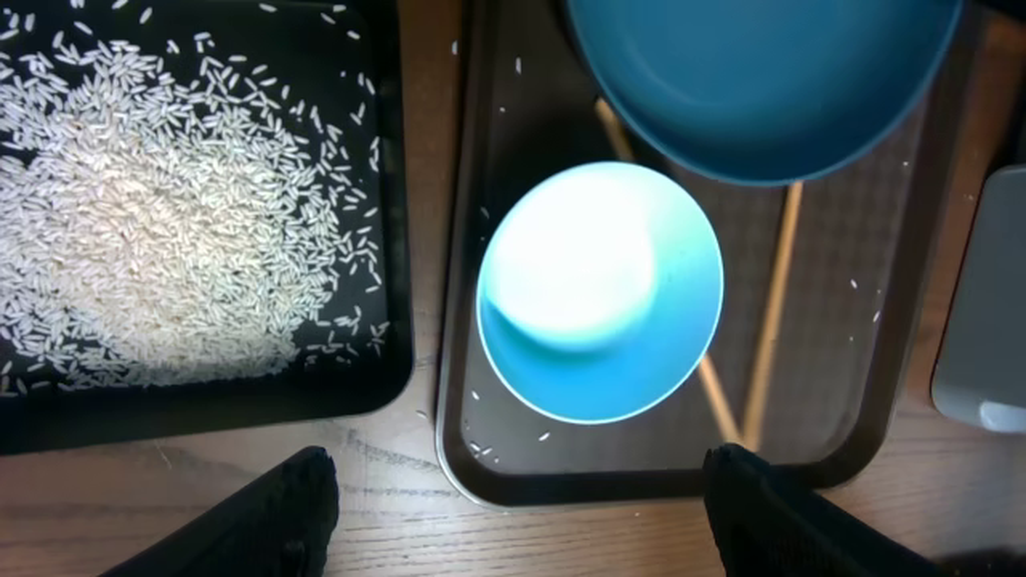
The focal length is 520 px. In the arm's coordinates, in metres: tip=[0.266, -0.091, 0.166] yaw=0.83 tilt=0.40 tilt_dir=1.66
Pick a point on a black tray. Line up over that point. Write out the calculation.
Black tray: at (52, 419)
Where the gripper would land: (419, 301)
Error right in the image ≈ -0.155 m
Error up in the image ≈ -0.042 m
Image right, in the arm's axes = (cos(yaw), sin(yaw)) = (cos(0.83), sin(0.83)) = (0.675, 0.738)
Image up, in the arm's axes = (-sin(yaw), cos(yaw)) = (-0.738, 0.675)
Move = error right × image right + error up × image up = -0.155 × (0.675, 0.738) + (-0.042) × (-0.738, 0.675) = (-0.074, -0.143) m
Target = tip + move = (0.266, -0.091) + (-0.074, -0.143) = (0.192, -0.234) m
Distance to move = √((-0.074)² + (-0.143)²) = 0.161 m
Lined up before the move (within 0.02 m)? 0.161 ≥ 0.02, so no
